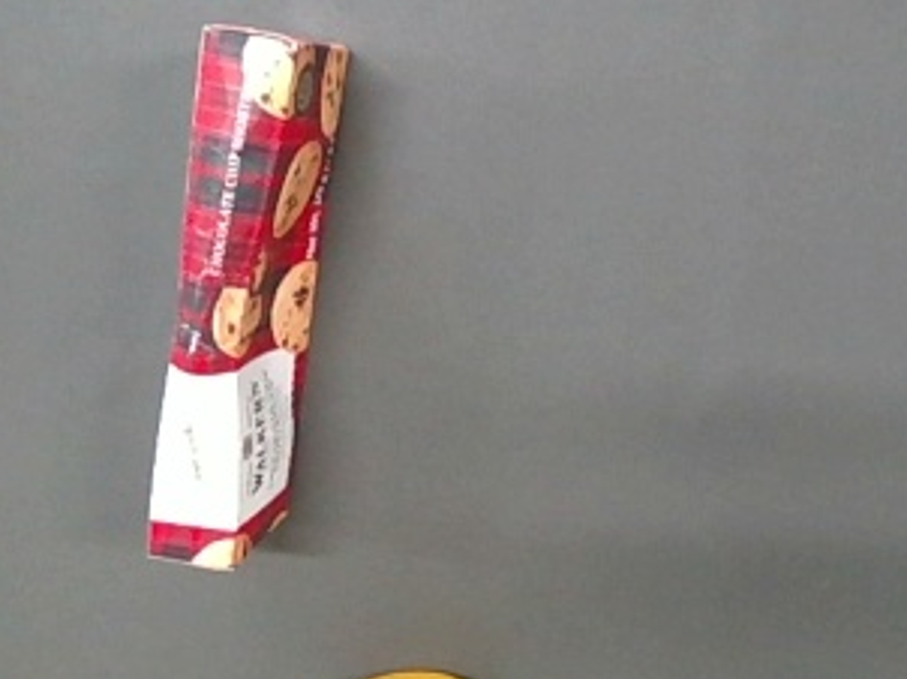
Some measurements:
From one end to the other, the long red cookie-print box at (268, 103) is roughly two hundred thirty-one millimetres.
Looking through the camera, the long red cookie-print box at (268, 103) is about four hundred seventy-six millimetres away.
